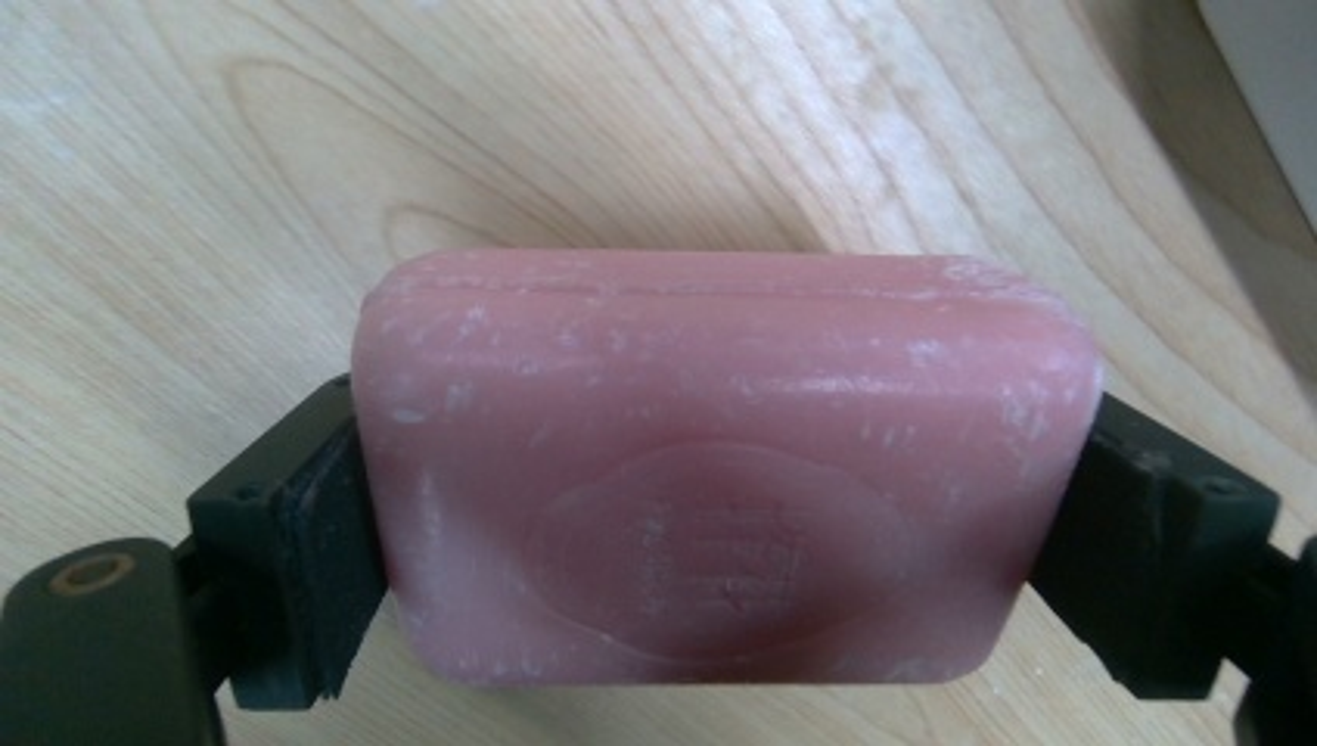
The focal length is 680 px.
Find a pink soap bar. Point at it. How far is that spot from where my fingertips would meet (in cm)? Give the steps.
Where the fingertips would meet: pixel (710, 411), depth ≈ 11.2 cm
Pink soap bar: pixel (719, 455), depth ≈ 6.4 cm
Forward = object depth − fingertip depth = 6.4 − 11.2 = -4.8 cm
Right of the fingertips ≈ -0.3 cm
Down from the fingertips ≈ 0.1 cm
Straight-line distance = √(forward² + right² + down²) = √((-4.8)² + (-0.3)² + 0.1²) = 4.8 cm
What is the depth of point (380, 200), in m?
0.11
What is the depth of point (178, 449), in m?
0.12
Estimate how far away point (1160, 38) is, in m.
0.11
